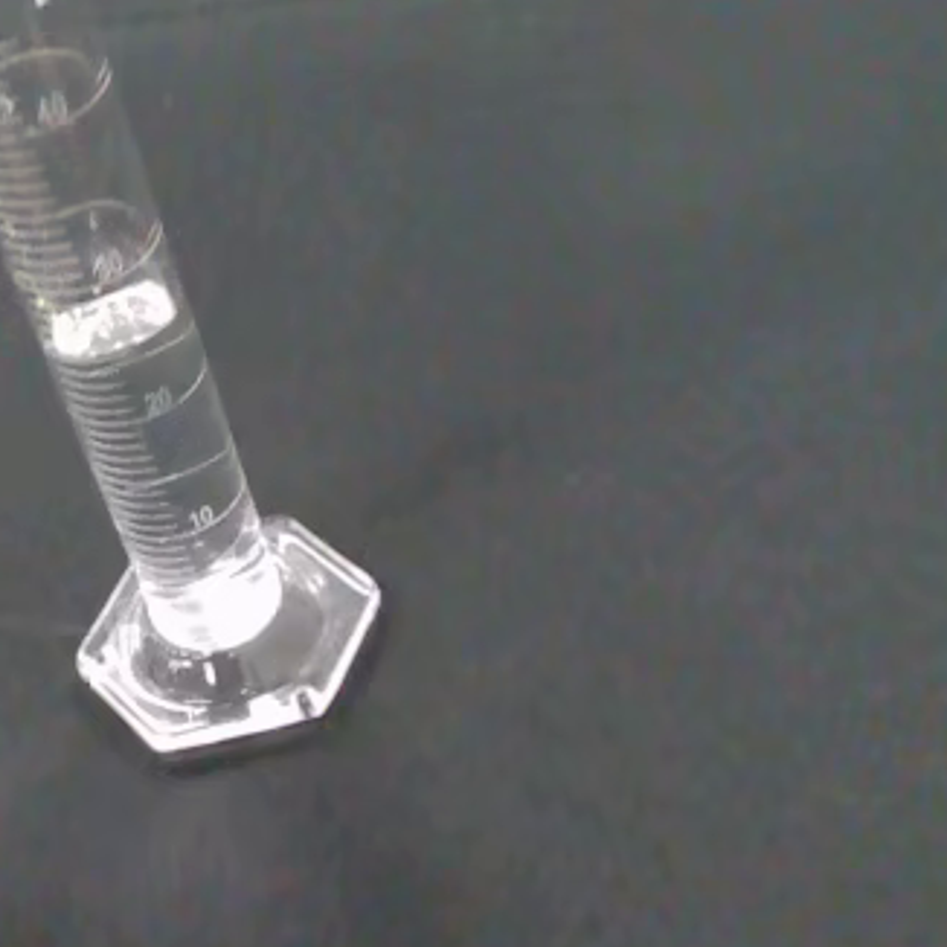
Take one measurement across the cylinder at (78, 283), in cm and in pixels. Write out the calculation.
True size ≈ 2.5 cm
Endpoints: (25, 305), (167, 247)
Apparent size = √((167 − 25)² + (305 − 247)²) = 153 px
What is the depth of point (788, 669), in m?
0.323
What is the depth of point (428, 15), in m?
0.510
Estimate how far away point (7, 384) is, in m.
0.435
